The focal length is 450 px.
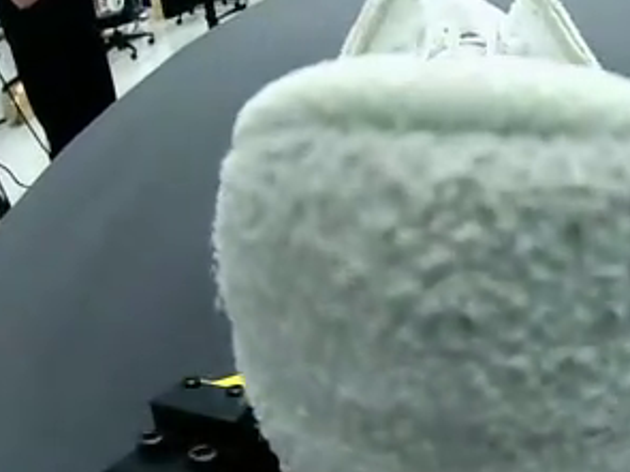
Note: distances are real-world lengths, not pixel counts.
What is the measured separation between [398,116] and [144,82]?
47.4 centimetres

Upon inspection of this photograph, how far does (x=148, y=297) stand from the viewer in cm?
20.8

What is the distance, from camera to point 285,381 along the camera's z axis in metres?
0.056

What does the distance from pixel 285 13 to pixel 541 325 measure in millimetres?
604

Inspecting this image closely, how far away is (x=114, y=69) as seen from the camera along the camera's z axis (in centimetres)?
331.8

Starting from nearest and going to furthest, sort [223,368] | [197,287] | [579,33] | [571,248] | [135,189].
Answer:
[571,248] → [223,368] → [197,287] → [135,189] → [579,33]

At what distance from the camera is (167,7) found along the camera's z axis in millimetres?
4087

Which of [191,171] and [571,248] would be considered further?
[191,171]

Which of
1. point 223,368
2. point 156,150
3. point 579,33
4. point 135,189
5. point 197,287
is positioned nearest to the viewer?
point 223,368

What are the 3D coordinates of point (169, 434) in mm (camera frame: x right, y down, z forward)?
(-33, 39, 82)

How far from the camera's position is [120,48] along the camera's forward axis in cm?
362.1

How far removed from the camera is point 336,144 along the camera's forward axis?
48mm

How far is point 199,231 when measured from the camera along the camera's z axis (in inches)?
9.34

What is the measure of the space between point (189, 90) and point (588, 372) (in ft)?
1.359

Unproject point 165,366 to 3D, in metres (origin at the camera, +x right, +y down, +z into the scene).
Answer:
(-0.066, 0.053, 0.177)

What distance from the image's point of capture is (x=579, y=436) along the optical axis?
4.2 centimetres

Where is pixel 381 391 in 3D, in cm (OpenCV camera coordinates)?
(0.7, 1.8, 4.9)

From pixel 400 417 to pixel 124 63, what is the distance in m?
4.009

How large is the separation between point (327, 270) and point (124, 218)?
244mm

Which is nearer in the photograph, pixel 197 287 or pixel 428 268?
pixel 428 268

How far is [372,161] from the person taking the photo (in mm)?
46

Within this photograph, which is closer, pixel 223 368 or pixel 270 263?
pixel 270 263

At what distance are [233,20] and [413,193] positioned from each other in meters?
0.623
